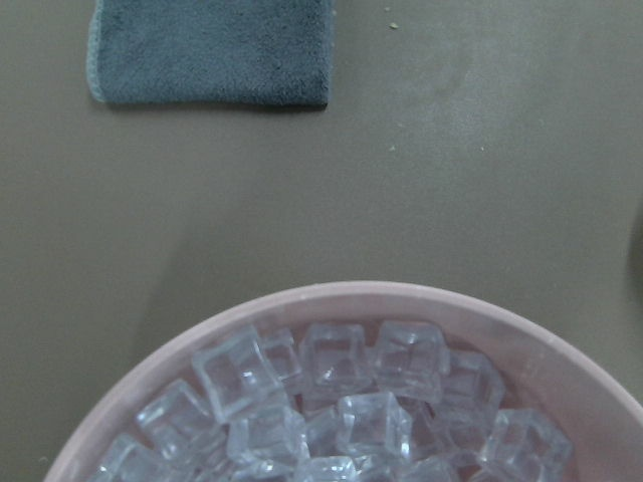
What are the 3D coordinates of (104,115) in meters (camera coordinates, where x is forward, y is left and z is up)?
(0.246, 0.115, 0.065)

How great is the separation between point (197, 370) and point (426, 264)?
125 mm

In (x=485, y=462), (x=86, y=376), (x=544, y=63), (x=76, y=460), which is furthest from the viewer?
(x=544, y=63)

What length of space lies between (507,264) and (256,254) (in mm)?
127

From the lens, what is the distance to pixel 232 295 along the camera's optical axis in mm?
233

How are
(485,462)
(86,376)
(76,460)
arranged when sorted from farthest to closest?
(86,376) → (485,462) → (76,460)

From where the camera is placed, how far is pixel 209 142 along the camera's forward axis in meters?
0.24

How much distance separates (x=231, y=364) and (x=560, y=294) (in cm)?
16.7

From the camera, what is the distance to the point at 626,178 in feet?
0.79

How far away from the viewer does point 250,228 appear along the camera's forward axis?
0.24 m

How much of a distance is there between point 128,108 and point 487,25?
19.9 centimetres

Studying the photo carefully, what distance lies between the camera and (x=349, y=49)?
9.86 inches

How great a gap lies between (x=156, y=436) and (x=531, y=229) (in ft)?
0.64

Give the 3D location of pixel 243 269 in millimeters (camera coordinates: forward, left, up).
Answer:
(235, 40, -15)

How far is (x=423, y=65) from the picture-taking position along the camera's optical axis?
0.25m

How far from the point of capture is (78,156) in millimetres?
243

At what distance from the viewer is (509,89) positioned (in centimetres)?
24.7

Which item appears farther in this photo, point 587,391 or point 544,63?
point 544,63

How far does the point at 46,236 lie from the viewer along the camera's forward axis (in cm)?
23.7

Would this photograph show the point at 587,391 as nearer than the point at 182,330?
Yes

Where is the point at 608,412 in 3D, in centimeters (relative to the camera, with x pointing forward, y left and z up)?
(15.2, -9.4, -5.7)

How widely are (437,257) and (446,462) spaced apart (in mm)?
98

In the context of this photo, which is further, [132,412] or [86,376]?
[86,376]
